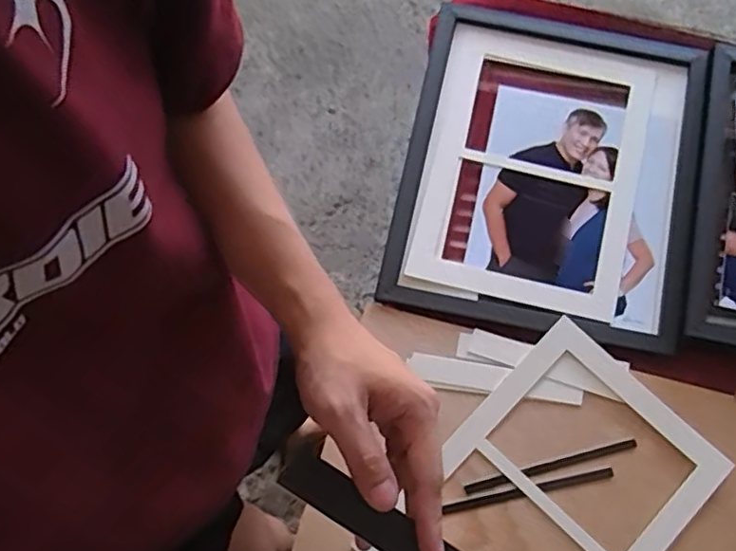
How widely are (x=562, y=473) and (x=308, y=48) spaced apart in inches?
53.42

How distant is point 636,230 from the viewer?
0.663 m

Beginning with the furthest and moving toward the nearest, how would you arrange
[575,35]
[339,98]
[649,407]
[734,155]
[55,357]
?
[339,98]
[575,35]
[734,155]
[649,407]
[55,357]

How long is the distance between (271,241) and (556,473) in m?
0.376

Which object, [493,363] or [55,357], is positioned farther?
[493,363]

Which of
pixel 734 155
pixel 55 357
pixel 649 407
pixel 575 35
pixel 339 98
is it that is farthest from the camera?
pixel 339 98

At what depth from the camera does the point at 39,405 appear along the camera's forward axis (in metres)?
0.343

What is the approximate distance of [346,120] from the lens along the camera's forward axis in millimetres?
1593

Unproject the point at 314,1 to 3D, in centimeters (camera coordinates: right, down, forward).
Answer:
(-12.3, -69.0, 172.1)

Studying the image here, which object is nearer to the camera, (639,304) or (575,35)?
(639,304)

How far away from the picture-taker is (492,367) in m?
0.634

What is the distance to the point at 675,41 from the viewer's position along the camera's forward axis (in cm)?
73.4

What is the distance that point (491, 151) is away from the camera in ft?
2.328

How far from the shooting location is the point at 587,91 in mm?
721

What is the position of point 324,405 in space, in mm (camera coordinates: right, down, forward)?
(-23, 72, 357)

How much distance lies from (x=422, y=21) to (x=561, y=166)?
1.115 m

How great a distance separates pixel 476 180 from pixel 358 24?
1.120 meters

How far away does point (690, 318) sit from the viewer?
616mm

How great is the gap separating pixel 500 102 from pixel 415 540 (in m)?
0.513

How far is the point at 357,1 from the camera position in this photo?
1.729m

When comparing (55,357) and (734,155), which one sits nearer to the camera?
(55,357)

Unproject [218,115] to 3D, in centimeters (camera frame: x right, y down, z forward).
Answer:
(-8.9, -9.7, 42.3)

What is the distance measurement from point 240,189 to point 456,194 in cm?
34.7
